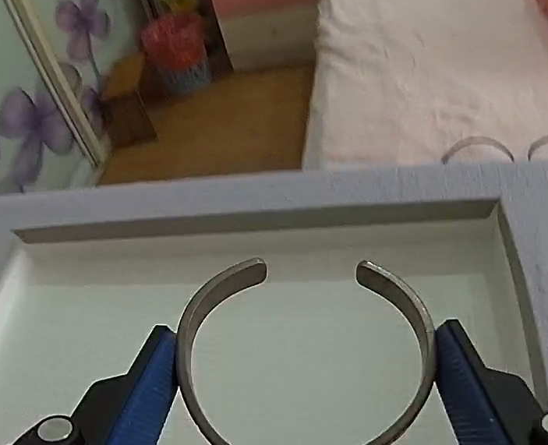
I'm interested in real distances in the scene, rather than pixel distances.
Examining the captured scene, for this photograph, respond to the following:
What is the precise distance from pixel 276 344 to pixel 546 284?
0.14m

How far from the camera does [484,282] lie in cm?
22.7

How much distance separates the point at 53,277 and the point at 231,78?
5.737 feet

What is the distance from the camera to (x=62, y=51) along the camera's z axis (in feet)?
4.92

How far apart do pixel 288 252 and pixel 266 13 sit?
1.69 meters

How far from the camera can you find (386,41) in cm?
103.2

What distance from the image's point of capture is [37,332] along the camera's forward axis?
10.88 inches

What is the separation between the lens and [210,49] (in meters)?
1.97

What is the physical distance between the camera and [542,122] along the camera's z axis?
0.74 m

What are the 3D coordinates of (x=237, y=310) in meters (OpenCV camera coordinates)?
(-0.020, 0.047, 0.255)

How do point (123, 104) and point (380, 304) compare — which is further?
point (123, 104)

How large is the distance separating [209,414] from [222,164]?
1.38m

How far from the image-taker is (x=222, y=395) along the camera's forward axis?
0.22 m

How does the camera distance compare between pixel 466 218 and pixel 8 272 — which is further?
pixel 8 272

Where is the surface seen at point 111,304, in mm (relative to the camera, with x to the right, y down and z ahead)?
(-100, 50, 279)

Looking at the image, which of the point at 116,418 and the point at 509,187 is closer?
the point at 116,418

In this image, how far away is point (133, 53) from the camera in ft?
6.48
